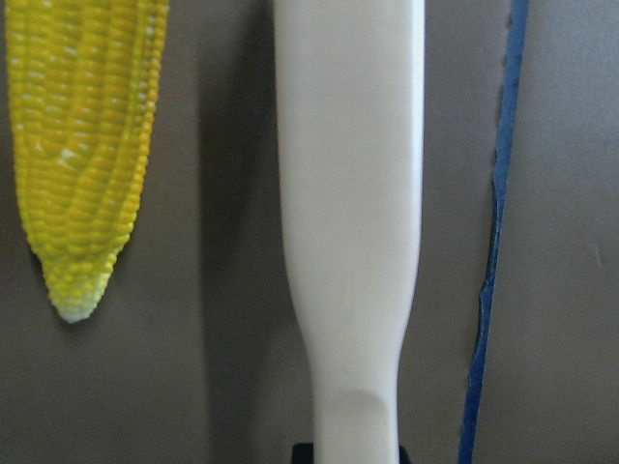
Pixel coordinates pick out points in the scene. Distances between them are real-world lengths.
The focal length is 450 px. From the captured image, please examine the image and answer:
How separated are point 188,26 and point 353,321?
14.6 centimetres

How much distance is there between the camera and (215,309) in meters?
0.223

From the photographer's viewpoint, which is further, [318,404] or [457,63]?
[457,63]

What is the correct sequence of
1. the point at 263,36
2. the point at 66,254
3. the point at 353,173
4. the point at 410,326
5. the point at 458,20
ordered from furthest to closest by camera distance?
the point at 410,326 > the point at 458,20 > the point at 263,36 > the point at 66,254 > the point at 353,173

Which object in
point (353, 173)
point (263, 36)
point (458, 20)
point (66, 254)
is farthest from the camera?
point (458, 20)

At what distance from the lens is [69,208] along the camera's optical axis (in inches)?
6.52

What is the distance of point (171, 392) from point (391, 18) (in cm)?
19.8

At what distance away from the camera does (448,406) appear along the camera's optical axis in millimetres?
272

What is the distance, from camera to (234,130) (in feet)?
0.679

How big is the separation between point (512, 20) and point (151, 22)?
0.178 meters

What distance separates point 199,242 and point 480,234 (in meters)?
0.153

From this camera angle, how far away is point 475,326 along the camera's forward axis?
26.5 centimetres

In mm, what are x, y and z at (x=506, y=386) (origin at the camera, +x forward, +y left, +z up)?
(280, -123, -98)

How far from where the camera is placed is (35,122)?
15.8cm

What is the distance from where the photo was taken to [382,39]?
4.81 inches

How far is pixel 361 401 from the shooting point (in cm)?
13.4

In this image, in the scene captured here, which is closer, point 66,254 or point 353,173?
point 353,173

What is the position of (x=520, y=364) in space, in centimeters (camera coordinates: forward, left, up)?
(28.0, -13.1, -8.4)

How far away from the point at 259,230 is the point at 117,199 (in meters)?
0.069

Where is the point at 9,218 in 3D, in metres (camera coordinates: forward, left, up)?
(0.191, 0.129, 0.005)

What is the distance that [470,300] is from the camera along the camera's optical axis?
260mm

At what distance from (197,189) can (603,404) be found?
11.96 inches

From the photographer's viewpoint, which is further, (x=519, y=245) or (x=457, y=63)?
(x=519, y=245)
